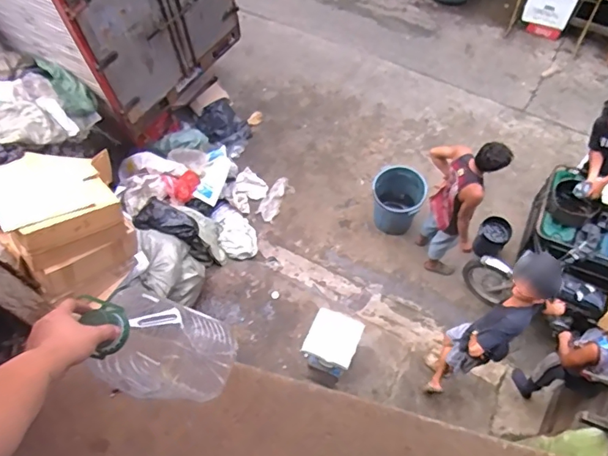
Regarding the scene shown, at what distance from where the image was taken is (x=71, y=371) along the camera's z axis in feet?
3.828

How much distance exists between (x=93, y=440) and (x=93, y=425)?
33mm

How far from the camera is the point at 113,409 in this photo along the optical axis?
116.7cm

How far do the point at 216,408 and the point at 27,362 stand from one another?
31.67 inches

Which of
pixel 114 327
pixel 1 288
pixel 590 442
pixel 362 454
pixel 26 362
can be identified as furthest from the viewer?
pixel 590 442

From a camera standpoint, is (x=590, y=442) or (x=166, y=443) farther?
(x=590, y=442)

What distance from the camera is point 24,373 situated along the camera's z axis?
463 millimetres

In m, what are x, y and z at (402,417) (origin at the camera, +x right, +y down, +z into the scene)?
(0.250, 0.484, 1.210)

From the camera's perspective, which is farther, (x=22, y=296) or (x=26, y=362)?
(x=22, y=296)

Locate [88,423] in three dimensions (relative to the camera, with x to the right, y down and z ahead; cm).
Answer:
(-51.9, 47.0, 114.2)

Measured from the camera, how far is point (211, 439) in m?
1.176

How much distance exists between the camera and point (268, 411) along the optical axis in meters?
1.222

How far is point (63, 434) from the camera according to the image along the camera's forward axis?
1.118 meters

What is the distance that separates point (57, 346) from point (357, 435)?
0.858 m

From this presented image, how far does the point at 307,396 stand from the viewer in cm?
123.7

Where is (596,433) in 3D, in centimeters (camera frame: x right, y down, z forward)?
(141.3, 99.3, 229.6)

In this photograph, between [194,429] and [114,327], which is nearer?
[114,327]

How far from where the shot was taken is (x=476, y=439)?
119.7 centimetres

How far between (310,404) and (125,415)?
461mm

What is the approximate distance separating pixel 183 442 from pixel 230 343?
0.444 metres

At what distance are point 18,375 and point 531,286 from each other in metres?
2.707

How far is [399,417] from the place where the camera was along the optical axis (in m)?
1.211

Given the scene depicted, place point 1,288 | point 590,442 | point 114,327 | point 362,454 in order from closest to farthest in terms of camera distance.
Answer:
point 114,327 → point 1,288 → point 362,454 → point 590,442
